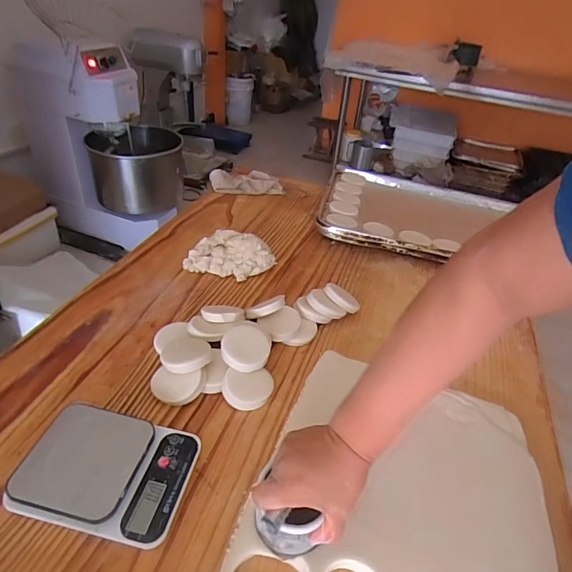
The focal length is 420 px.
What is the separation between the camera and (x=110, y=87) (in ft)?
4.502

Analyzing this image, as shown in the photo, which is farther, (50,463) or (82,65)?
(82,65)

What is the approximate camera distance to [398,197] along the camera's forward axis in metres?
1.139

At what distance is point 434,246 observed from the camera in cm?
91.0

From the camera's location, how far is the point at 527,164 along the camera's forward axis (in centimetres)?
206.3

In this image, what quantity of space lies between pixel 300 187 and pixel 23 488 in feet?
2.953

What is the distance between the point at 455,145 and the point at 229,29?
1286mm

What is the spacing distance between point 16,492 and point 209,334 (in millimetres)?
307

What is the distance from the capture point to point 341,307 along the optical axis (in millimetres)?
747

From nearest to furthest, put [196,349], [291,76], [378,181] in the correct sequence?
[196,349] < [378,181] < [291,76]

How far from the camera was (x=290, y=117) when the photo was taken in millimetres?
2647

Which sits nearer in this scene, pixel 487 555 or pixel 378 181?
pixel 487 555

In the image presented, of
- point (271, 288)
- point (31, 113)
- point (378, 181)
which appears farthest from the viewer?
point (31, 113)

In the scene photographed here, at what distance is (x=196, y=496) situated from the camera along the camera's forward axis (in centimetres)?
49.3

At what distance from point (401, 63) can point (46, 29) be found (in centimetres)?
122.8

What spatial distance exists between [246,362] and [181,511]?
0.207 m

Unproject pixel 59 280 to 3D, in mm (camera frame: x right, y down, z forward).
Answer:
(-850, -22, 1564)

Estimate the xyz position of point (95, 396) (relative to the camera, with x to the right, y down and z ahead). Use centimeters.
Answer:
(-26.2, 15.2, 57.4)

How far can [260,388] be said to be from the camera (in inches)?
24.14

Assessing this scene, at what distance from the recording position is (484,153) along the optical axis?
2.098 meters

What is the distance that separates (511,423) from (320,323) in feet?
1.063

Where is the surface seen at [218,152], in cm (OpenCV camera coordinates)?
(-37.0, -73.3, 229.0)
